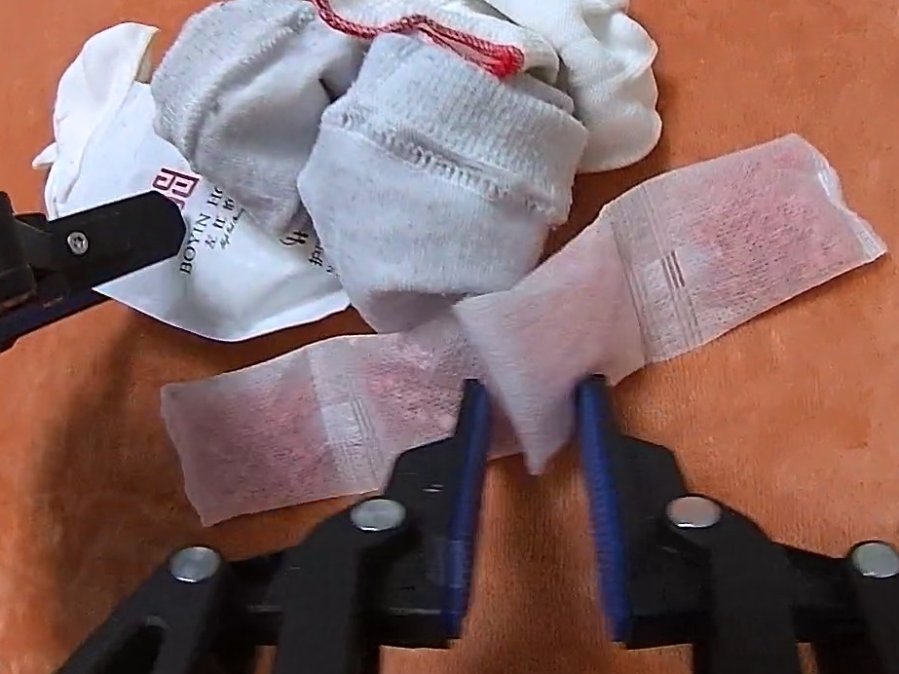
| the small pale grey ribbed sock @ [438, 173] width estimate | 5 cm. |
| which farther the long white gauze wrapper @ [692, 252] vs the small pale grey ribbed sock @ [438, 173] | The long white gauze wrapper. |
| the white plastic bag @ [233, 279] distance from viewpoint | 14 cm. |
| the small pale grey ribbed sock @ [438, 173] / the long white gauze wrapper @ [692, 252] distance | 6 cm. |
